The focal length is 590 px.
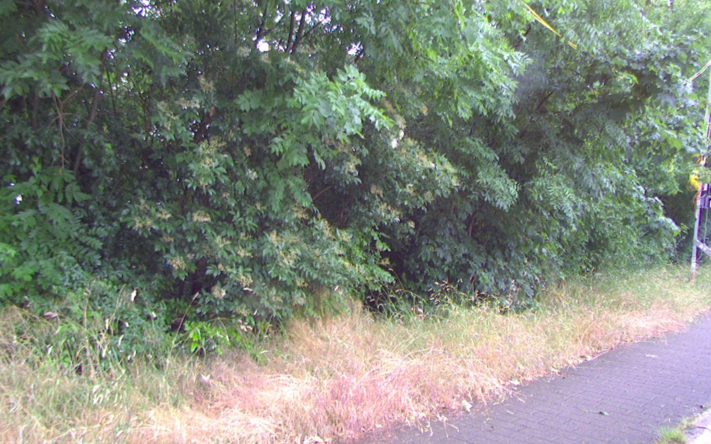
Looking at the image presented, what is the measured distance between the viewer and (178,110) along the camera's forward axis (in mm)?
4248

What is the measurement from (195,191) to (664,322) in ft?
25.8

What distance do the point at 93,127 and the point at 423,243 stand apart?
5279 millimetres

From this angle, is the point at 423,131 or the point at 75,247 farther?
the point at 423,131

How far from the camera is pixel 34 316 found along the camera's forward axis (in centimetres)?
400

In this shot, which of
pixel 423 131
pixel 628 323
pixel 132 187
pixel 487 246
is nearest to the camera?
pixel 132 187

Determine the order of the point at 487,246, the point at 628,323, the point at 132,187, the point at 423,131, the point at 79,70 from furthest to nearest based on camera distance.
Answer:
the point at 487,246 → the point at 628,323 → the point at 423,131 → the point at 132,187 → the point at 79,70

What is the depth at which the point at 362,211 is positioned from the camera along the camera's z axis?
6.10 metres

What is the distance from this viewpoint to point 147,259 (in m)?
4.90

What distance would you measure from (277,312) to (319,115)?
1.93 m

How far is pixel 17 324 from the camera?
3806mm

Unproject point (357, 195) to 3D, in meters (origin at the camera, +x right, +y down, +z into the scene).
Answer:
(0.01, -0.27, 6.44)

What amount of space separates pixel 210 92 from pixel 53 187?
4.68 ft

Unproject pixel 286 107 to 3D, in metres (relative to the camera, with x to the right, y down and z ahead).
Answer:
(-0.52, -0.81, 4.31)

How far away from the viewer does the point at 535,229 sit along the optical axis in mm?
8774

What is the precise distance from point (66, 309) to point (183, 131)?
153 centimetres

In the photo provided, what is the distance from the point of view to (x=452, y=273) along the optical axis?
28.4 ft

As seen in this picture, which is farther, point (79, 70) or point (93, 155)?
point (93, 155)

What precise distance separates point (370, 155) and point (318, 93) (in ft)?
8.54

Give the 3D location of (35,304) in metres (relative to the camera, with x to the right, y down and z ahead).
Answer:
(-2.31, 0.57, 3.98)

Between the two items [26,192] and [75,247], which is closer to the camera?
[26,192]

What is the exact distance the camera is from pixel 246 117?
4468 millimetres

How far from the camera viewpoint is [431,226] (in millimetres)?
7983
